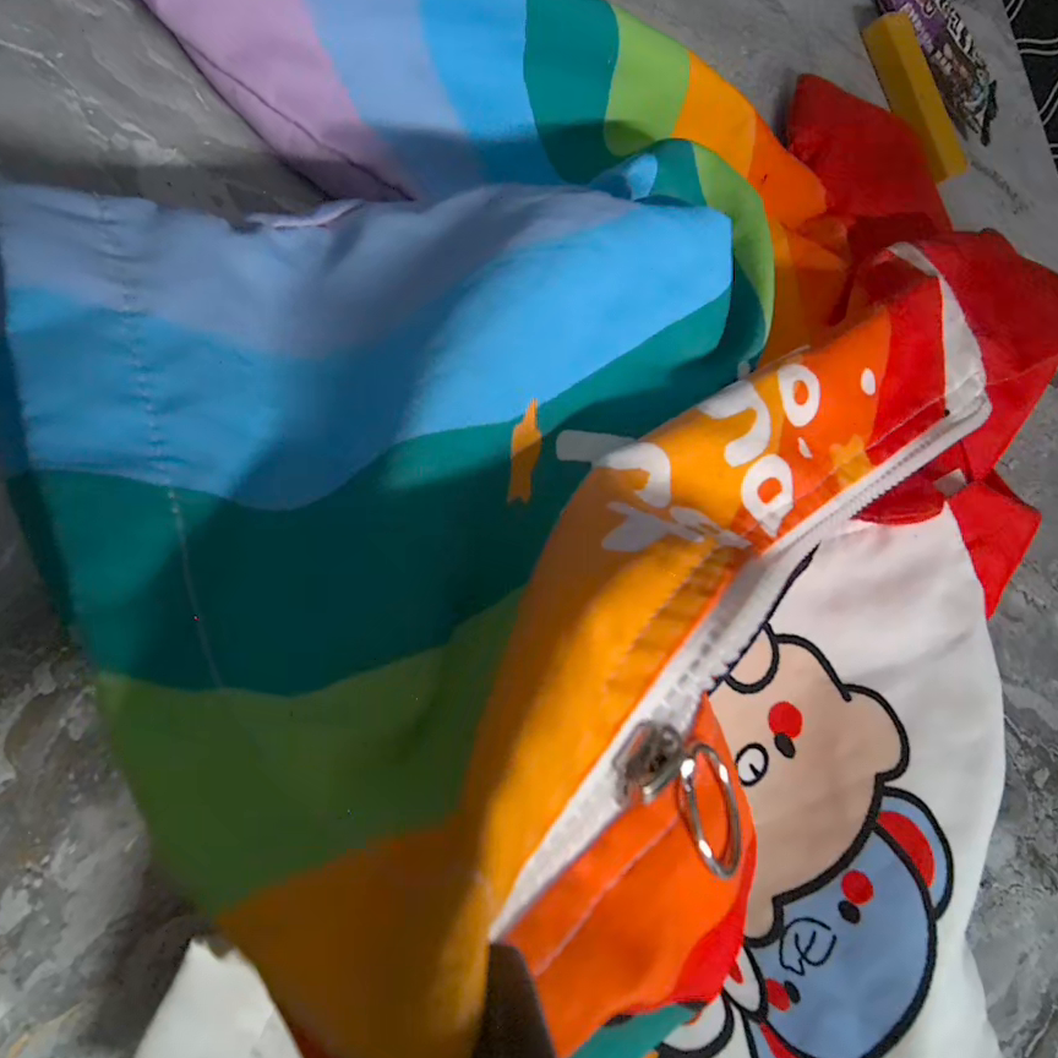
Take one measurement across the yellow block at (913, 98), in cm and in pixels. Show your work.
Actual size: about 9.1 cm
Opposite edges: (880, 19), (948, 180)
Apparent size = sqrt((948 - 880)^2 + (180 - 19)^2) = 175 px
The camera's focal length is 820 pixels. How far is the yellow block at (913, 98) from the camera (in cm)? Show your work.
Distance = focal length * actual size / apparent size = 820 * 9.1 / 175 = 42.6 cm
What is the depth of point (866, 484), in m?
0.254
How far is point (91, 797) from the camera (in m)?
0.181
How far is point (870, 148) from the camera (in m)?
0.378
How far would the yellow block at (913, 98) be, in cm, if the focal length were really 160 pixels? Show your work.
Distance = focal length * actual size / apparent size = 160 * 9.1 / 175 = 8.3 cm
